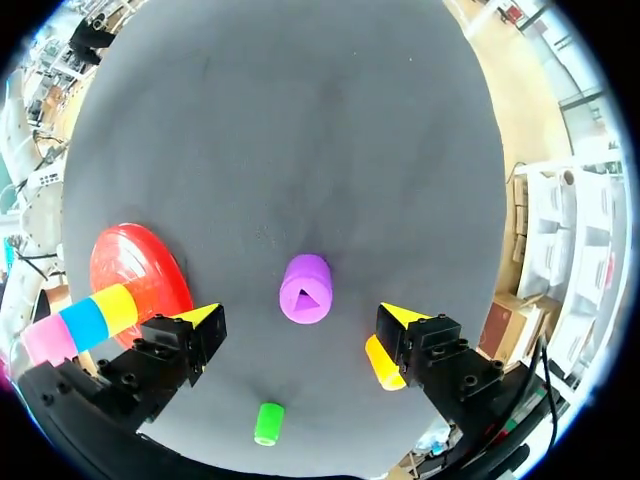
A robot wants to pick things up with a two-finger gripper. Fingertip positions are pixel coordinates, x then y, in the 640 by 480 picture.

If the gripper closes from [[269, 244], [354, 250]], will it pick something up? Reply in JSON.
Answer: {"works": false, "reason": "slips"}

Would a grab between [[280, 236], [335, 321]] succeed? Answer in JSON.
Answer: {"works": true}

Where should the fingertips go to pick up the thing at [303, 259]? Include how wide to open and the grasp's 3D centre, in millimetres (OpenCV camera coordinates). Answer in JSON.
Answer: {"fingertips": [[272, 274], [345, 287]], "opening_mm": 53, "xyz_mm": [0, 34, 148]}

